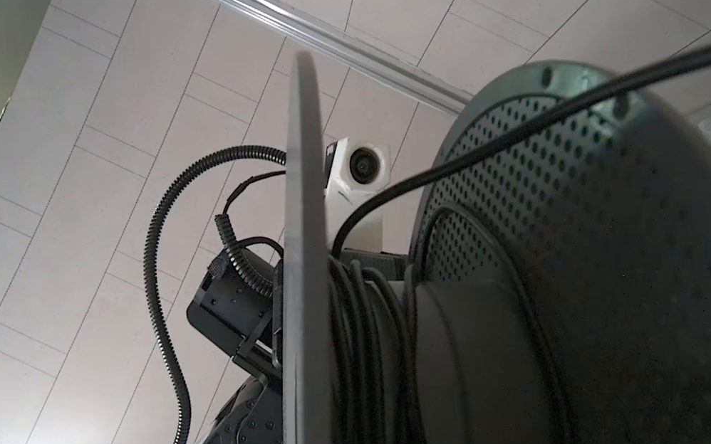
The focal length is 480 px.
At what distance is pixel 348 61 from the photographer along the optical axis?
846mm

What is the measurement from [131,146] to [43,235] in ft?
0.65

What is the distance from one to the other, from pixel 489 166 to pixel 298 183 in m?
0.10

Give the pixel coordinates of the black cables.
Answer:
(365, 395)

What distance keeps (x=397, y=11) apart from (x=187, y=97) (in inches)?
14.47

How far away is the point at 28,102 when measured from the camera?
781mm

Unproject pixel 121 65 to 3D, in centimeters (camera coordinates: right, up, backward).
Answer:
(-40.3, 24.5, -80.7)

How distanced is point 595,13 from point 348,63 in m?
0.38

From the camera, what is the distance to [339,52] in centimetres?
83.7

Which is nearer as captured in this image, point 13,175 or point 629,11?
point 629,11

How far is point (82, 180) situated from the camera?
30.43 inches

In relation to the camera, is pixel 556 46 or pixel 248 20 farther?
pixel 248 20

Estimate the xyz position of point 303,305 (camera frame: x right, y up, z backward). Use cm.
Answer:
(-0.8, -1.1, -6.7)

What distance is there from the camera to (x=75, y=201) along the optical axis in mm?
767

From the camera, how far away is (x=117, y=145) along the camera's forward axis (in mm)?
789

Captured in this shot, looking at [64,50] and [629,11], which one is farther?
[64,50]

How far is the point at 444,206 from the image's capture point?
186 millimetres

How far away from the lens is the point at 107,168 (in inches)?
30.76
